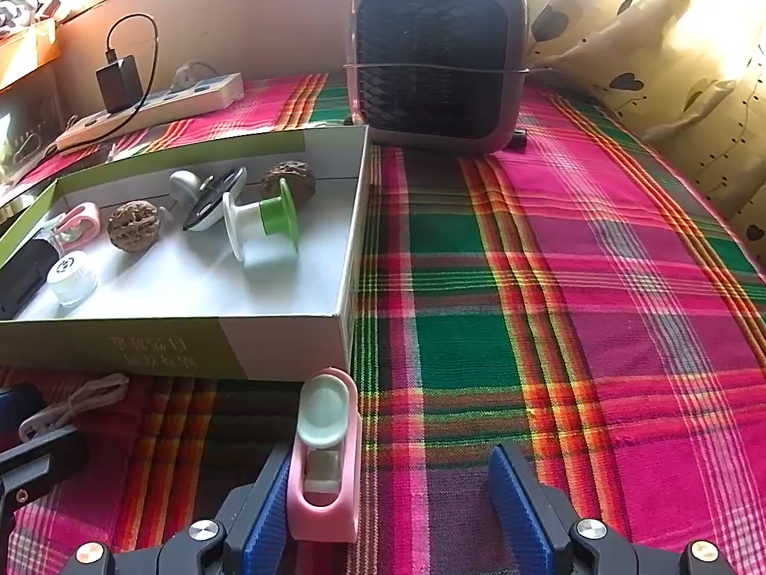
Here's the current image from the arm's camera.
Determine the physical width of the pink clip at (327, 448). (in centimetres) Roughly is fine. approx. 2 centimetres
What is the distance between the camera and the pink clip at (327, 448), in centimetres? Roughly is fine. approx. 11 centimetres
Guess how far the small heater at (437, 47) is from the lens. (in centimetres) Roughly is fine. approx. 20 centimetres
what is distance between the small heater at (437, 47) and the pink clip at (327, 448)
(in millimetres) approx. 230 millimetres
